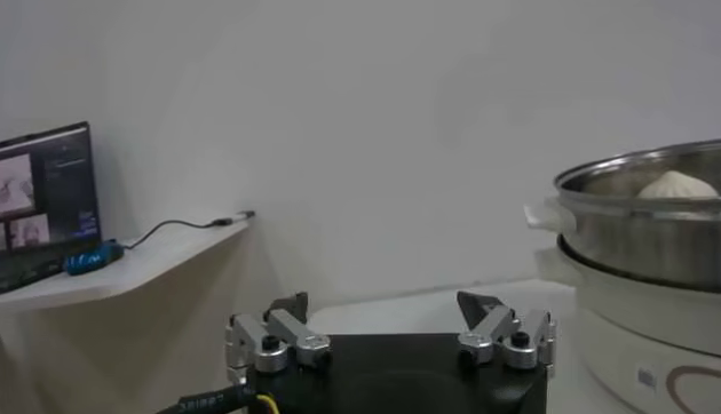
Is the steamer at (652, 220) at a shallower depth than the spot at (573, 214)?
yes

